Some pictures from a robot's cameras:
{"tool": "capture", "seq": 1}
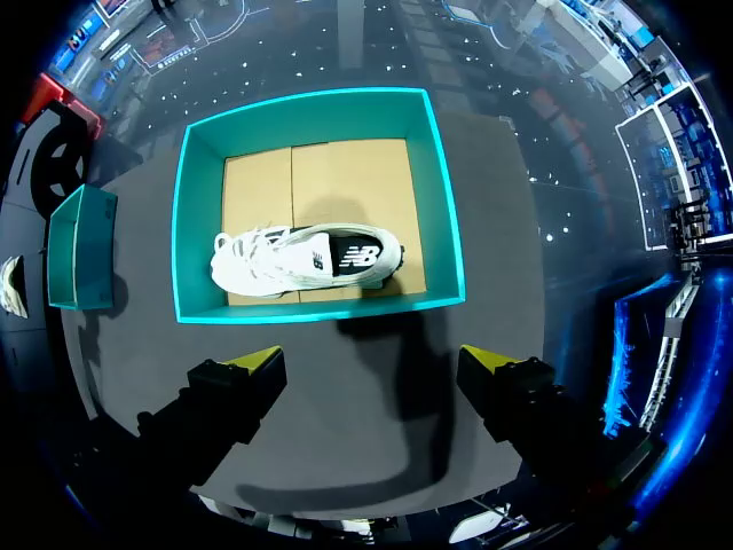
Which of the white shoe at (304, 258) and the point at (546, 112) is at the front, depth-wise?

the white shoe at (304, 258)

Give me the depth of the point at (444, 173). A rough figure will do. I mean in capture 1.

11 in

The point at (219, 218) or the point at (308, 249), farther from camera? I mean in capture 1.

the point at (219, 218)

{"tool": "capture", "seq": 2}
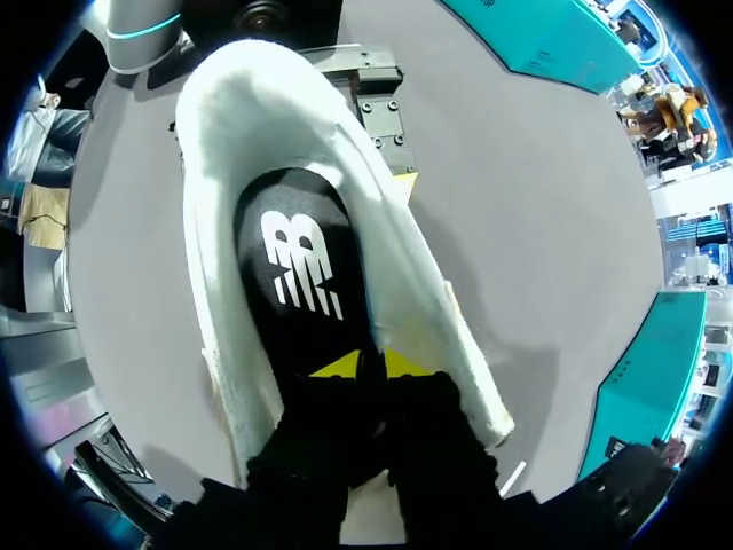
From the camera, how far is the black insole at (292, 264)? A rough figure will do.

4 in

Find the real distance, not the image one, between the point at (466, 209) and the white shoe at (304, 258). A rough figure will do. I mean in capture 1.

12 in

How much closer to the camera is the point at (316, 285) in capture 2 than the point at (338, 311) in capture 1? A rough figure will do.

6 in

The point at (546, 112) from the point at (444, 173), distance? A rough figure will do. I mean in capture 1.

22 in

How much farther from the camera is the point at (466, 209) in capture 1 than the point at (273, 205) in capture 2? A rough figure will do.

12 in

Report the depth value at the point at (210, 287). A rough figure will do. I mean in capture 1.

13 in

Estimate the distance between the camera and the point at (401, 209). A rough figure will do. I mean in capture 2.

3 in

